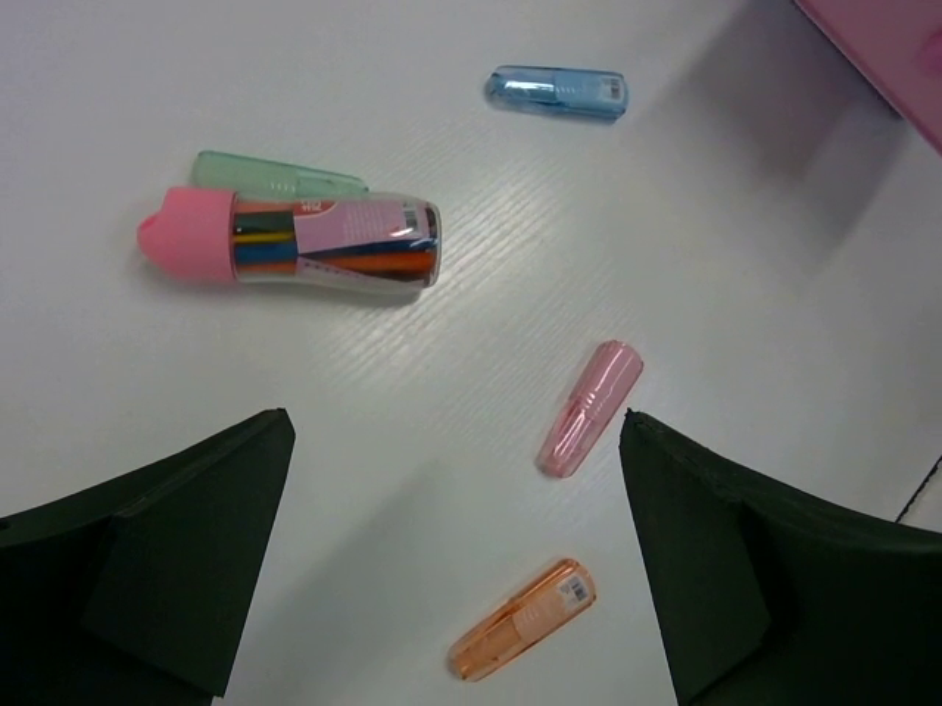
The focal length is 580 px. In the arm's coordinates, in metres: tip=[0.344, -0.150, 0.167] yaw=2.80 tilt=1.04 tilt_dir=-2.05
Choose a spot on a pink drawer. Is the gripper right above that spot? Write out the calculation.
Pink drawer: pixel (891, 37)
Where the gripper would land: (393, 436)
Error right in the picture: about 0.234 m
Error up in the picture: about 0.193 m
Picture right, in the arm's axes = (cos(yaw), sin(yaw)) = (cos(2.80), sin(2.80)) = (-0.942, 0.335)
Picture up, in the arm's axes = (-sin(yaw), cos(yaw)) = (-0.335, -0.942)
Move = error right * picture right + error up * picture up = 0.234 * (-0.942, 0.335) + 0.193 * (-0.335, -0.942) = (-0.285, -0.103) m
New position = tip + move = (0.344, -0.150) + (-0.285, -0.103) = (0.059, -0.253) m
Distance to move = sqrt((-0.285)^2 + (-0.103)^2) = 0.303 m
Lined up (within 0.02 m)? 0.303 >= 0.02, so no
